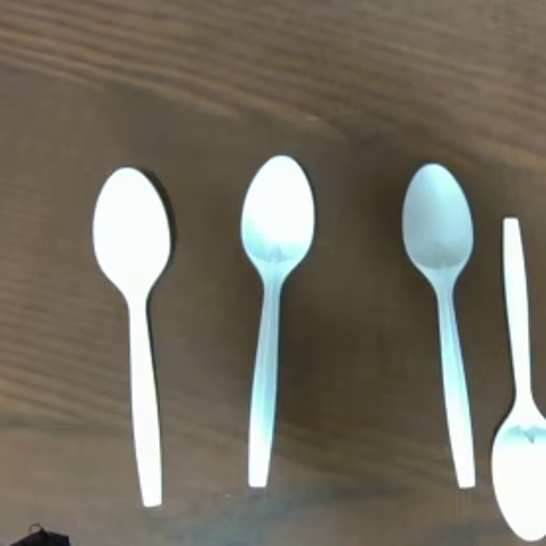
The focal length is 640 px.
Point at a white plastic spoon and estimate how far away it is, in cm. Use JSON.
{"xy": [131, 213], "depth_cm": 32.5}
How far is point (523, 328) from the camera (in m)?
0.34
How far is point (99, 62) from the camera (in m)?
0.35
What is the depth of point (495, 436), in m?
0.32
